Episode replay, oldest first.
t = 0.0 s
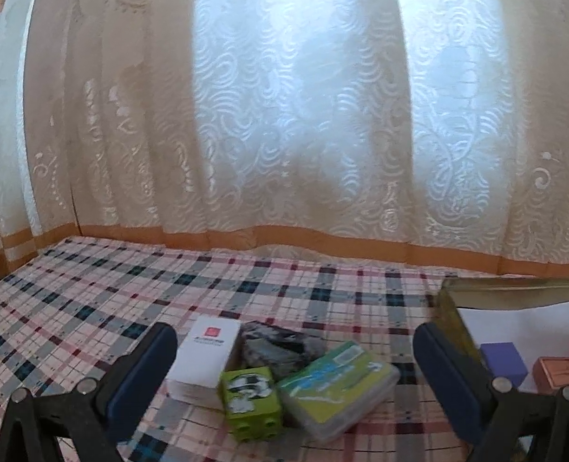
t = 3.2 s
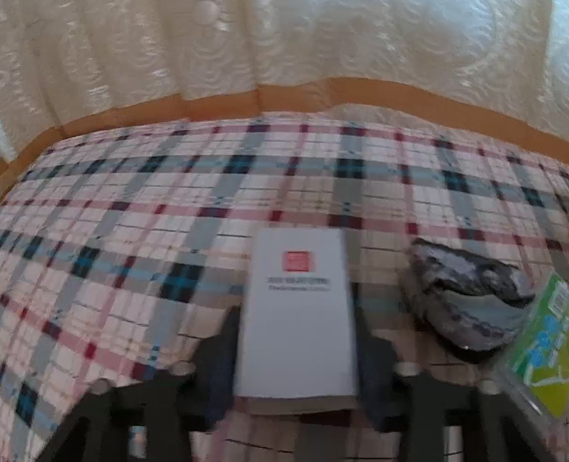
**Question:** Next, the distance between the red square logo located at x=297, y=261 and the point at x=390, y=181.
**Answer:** 110 millimeters

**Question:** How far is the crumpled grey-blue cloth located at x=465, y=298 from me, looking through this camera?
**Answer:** 92 millimeters

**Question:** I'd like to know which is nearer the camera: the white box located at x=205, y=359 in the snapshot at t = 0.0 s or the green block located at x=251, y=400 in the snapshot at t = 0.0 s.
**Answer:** the green block

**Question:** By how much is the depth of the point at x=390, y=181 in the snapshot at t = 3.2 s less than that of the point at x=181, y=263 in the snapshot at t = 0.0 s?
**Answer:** 188 millimeters

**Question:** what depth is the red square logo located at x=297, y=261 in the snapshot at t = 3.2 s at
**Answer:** 117 millimeters

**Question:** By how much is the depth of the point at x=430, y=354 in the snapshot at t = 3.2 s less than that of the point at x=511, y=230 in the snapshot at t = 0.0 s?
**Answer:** 196 millimeters

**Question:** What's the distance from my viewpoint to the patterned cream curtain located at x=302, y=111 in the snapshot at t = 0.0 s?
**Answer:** 341 millimeters

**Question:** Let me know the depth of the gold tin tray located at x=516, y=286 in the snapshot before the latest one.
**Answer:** 230 millimeters

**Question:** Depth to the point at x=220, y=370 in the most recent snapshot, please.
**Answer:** 77 millimeters

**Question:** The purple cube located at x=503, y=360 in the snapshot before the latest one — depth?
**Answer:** 154 millimeters

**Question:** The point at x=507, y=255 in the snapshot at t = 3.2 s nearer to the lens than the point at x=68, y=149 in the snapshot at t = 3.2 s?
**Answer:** yes

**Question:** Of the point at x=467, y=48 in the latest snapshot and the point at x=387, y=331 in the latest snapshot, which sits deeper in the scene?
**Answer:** the point at x=467, y=48 in the latest snapshot

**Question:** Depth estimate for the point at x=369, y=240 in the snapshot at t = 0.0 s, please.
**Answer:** 356 millimeters

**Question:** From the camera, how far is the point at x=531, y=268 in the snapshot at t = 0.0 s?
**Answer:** 308 millimeters

